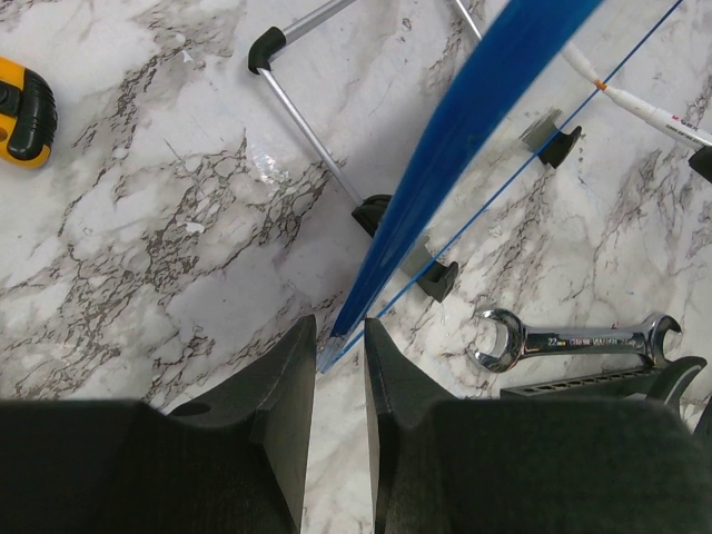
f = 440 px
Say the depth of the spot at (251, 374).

~0.095 m

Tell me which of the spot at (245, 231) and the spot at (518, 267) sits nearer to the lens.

the spot at (245, 231)

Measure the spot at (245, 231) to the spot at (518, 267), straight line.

~0.189 m

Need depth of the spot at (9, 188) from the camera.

~0.183 m

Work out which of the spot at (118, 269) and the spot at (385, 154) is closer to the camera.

the spot at (118, 269)

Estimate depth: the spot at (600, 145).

~0.347 m

